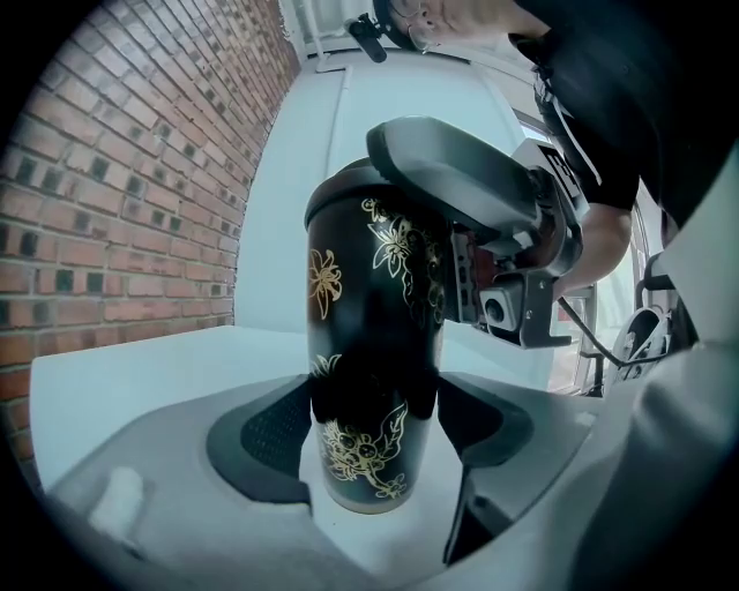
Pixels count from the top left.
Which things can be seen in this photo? A decorated tumbler, gripper jaws, a second gripper-like device, a white table, a brick wall and a person are in view.
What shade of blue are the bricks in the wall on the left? They aren't blue; they're mostly reddish-brown.
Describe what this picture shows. A wide-angle view shows a gripper's jaws around a dark tumbler with gold floral designs on a white surface, with a person in dark clothing and a brick wall behind.
If you stretched a string from the black bottle at pixel (370, 345) straight to pixel (224, 221), how long would it be? Give it in centimetres. No need to be exact. Just the number. 76
What is the depth value of pixel (311, 137)? Give it in centimetres. No need to be exact. Just the number. 62
